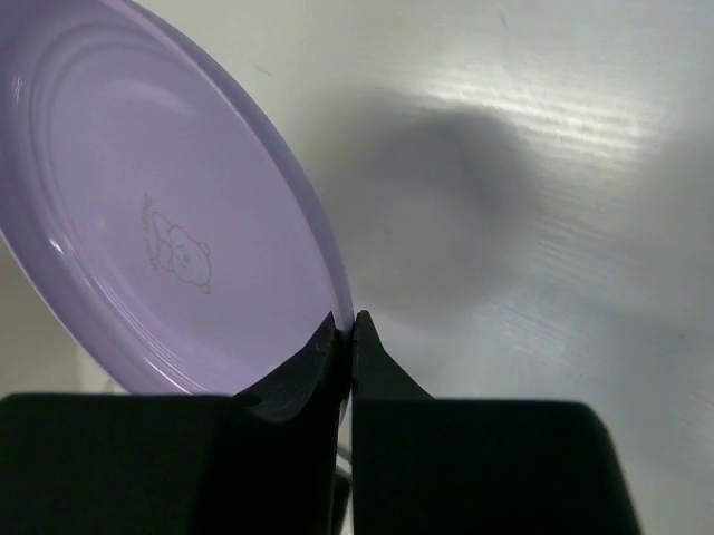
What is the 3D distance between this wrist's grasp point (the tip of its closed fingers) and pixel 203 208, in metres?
0.068

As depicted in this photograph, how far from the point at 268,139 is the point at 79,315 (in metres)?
0.170

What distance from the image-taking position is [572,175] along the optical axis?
0.214 meters

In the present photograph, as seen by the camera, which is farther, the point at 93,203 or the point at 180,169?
the point at 93,203

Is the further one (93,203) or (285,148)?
(93,203)

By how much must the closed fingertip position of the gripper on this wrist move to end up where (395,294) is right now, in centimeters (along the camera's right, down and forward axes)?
(2.4, 0.1, 13.5)

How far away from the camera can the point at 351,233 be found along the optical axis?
0.295 meters

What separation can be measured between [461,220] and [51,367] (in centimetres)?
52.0

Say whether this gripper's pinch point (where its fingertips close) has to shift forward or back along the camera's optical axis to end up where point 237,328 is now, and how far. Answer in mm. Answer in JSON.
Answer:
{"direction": "forward", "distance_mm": 34}

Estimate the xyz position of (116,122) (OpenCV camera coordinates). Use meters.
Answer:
(-0.091, -0.052, 0.157)

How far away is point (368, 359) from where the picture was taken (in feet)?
0.327

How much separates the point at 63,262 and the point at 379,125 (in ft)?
0.615

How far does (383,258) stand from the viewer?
284 millimetres

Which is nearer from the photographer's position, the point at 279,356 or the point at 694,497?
the point at 279,356

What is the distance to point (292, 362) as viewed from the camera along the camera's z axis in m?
0.098

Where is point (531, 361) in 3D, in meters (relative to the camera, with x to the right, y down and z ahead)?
(0.091, 0.054, 0.242)

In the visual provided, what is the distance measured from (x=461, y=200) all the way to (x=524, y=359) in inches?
3.79

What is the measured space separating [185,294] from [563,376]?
7.71 inches

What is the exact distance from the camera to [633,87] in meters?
0.194

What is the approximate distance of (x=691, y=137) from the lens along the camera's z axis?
0.186 m

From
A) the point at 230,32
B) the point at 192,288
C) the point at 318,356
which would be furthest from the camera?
the point at 230,32

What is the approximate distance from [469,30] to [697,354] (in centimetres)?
19.4

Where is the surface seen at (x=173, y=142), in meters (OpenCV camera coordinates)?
(-0.066, -0.042, 0.149)

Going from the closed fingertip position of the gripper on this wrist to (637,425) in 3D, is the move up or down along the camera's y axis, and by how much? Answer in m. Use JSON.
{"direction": "down", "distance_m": 0.062}

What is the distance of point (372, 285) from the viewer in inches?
11.57

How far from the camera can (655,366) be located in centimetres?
20.8

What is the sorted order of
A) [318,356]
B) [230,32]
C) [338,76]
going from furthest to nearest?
1. [230,32]
2. [338,76]
3. [318,356]
